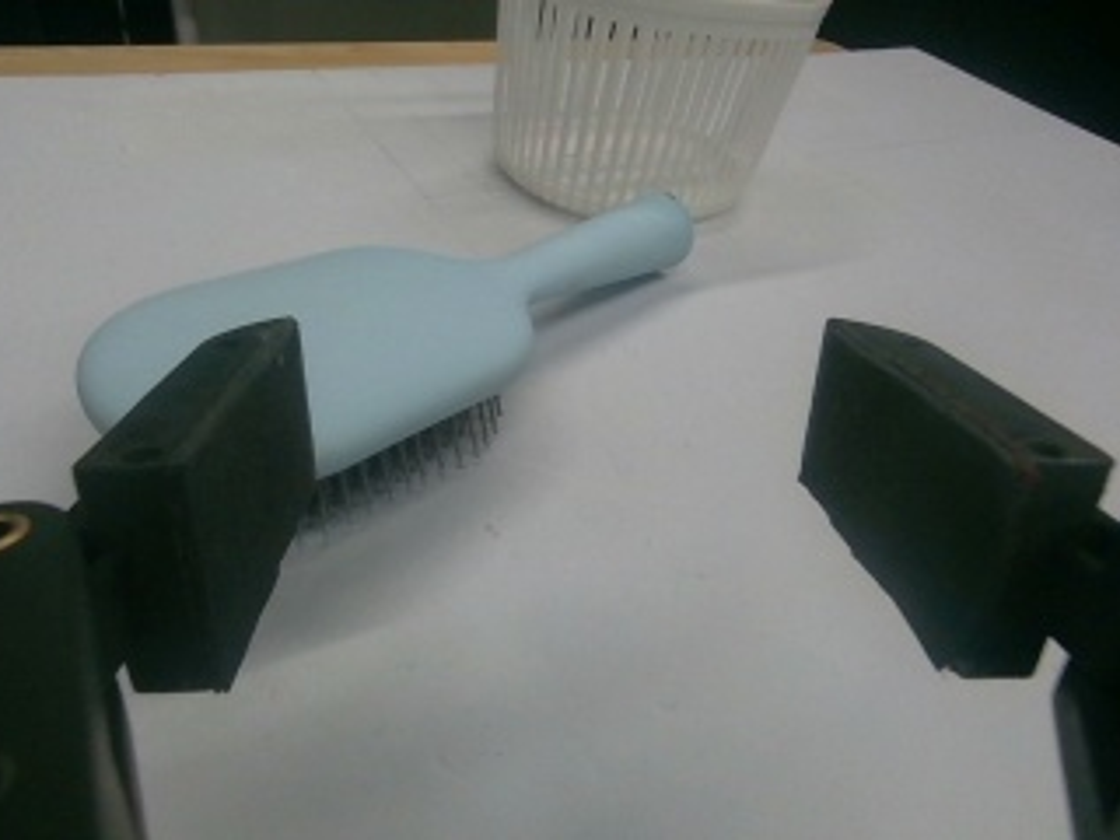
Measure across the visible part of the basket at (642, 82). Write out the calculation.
Real size ≈ 12.2 cm
Opposite edges: (498, 108), (782, 108)
Size in the image = 782 - 498 = 284 px
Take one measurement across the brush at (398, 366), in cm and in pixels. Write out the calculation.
Real size ≈ 6.4 cm
Opposite edges: (370, 245), (421, 460)
Size in the image = √((421 - 370)² + (460 - 245)²) = 221 px
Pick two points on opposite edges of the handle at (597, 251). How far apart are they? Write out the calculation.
Real size ≈ 2.2 cm
Opposite edges: (587, 223), (610, 282)
Size in the image = √((610 - 587)² + (282 - 223)²) = 63 px
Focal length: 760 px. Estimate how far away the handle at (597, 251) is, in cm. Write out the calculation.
Distance = focal length × real size / size in the image = 760 × 2.2 / 63 = 26.5 cm
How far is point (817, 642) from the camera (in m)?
0.191
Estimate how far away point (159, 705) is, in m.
0.153
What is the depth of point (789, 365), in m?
0.278
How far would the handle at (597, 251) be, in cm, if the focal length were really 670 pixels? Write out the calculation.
Distance = focal length × real size / size in the image = 670 × 2.2 / 63 = 23.4 cm
